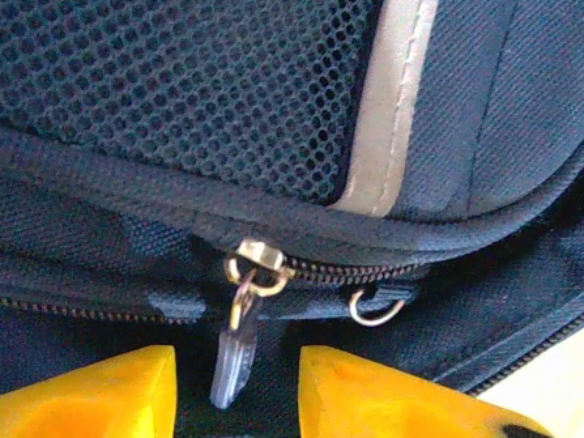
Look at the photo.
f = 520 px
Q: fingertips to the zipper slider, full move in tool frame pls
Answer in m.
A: 0.000 meters to the right; 0.012 meters up; 0.011 meters back.
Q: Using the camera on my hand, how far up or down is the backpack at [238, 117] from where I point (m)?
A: 0.046 meters up.
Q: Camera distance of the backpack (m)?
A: 0.068 meters.
